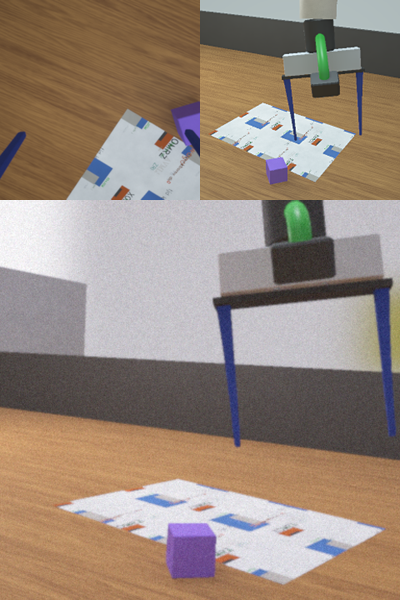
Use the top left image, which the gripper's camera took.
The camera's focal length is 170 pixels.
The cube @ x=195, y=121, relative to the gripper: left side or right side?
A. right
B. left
A. right
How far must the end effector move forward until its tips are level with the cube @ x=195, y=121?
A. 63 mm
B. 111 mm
A. 63 mm
